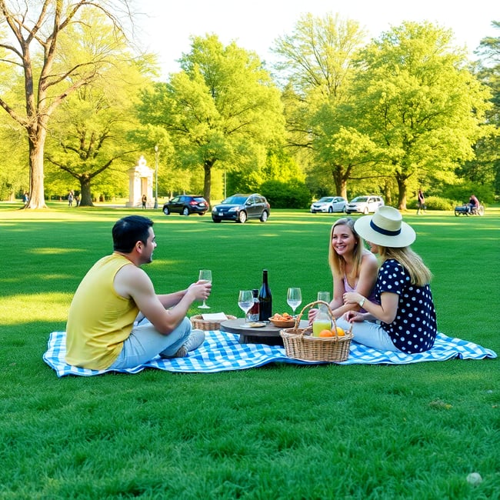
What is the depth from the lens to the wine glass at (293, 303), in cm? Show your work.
Edge pixels: (294, 287), (294, 316)
Real size across the line of sight ≈ 28.9 cm
Size in pixels = 316 - 287 = 29 px
Focal length ≈ 680 px
Depth = focal length * real size / size in pixels = 680 * 28.9 / 29 = 677.7 cm
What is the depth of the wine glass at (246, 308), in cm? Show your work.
Edge pixels: (246, 290), (246, 322)
Real size across the line of sight ≈ 32.2 cm
Size in pixels = 322 - 290 = 32 px
Depth = focal length * real size / size in pixels = 680 * 32.2 / 32 = 684.3 cm
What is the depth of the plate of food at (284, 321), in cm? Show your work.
Edge pixels: (269, 319), (295, 319)
Real size across the line of sight ≈ 26.3 cm
Size in pixels = 295 - 269 = 26 px
Depth = focal length * real size / size in pixels = 680 * 26.3 / 26 = 687.8 cm
